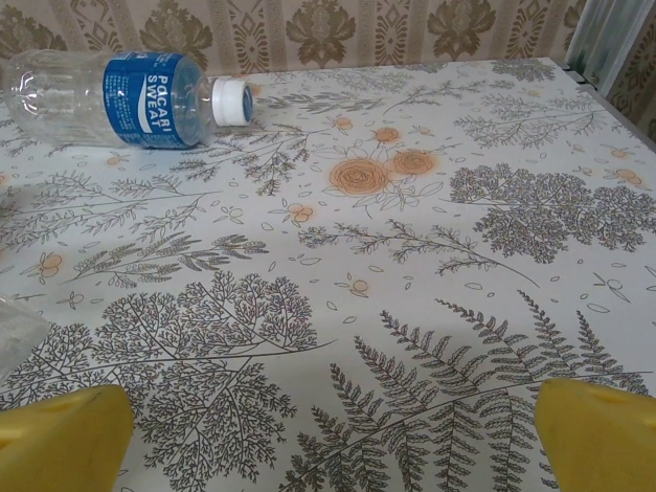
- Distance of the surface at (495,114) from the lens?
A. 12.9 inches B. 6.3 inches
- A.
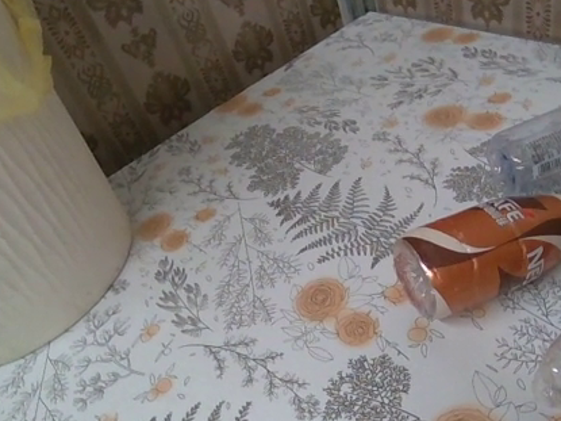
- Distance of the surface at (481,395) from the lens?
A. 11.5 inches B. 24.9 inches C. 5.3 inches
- A.
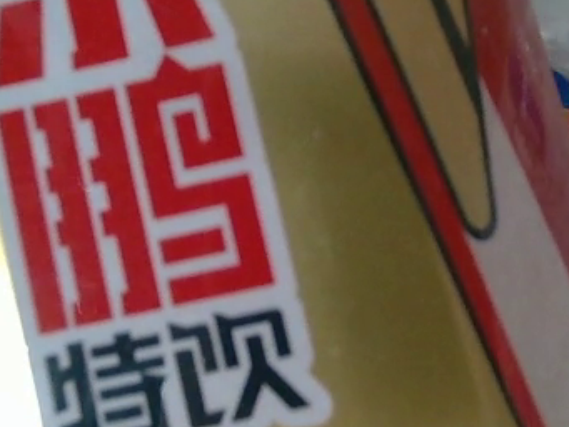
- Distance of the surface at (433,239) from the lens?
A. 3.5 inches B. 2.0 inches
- B.
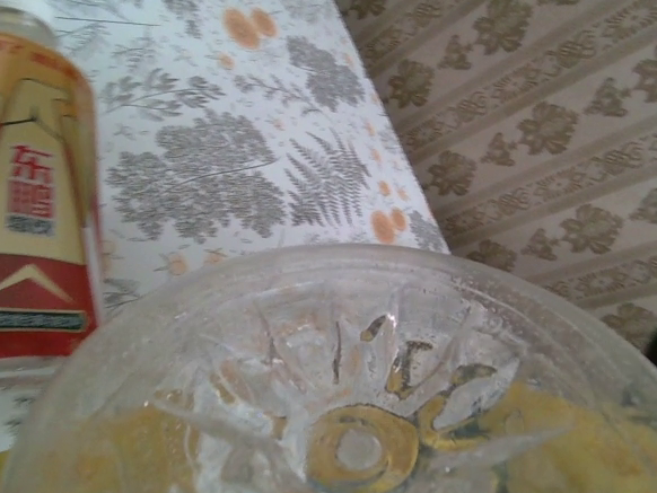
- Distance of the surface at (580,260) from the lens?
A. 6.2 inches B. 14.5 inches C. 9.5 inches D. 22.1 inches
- D.
